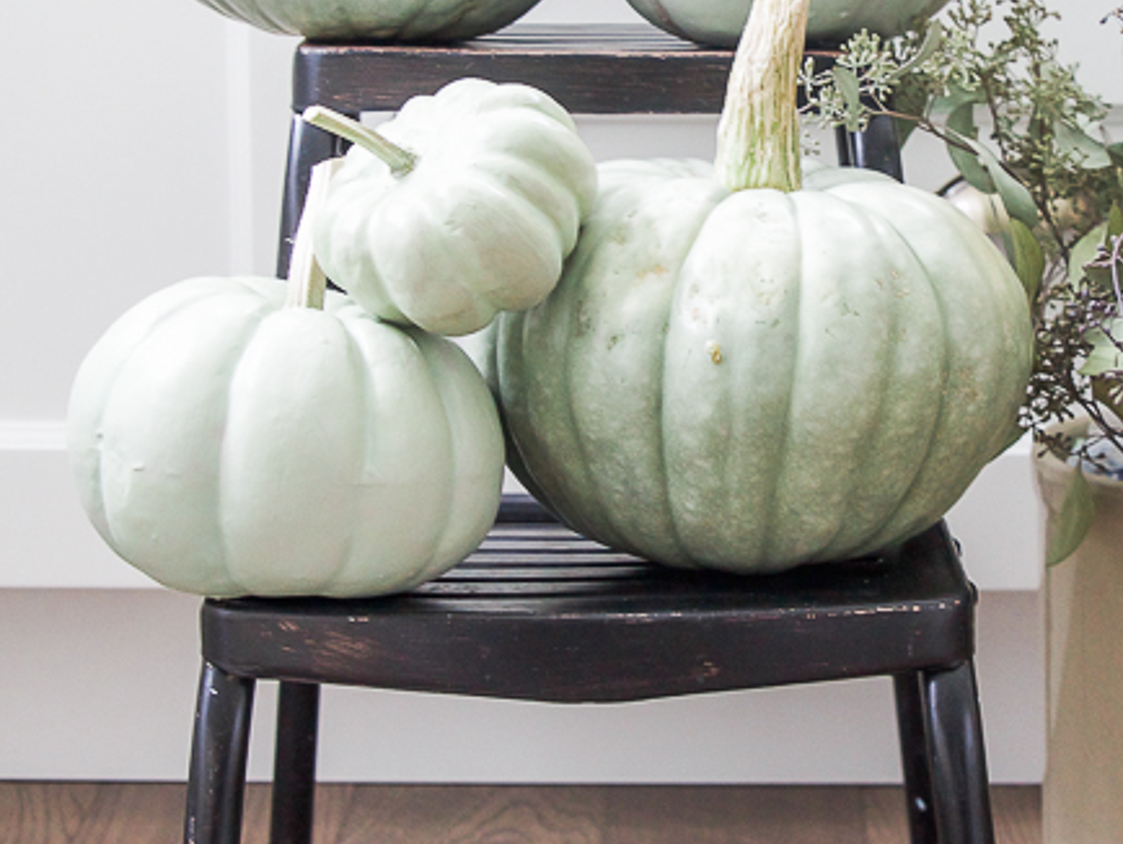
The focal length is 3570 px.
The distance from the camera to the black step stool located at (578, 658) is 148.6 centimetres.
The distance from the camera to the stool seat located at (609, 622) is 148.5 centimetres.
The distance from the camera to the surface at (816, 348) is 146.9 centimetres.
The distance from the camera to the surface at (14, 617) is 210.2 centimetres.
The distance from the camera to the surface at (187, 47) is 201.7 centimetres.
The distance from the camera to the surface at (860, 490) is 150.5 centimetres.
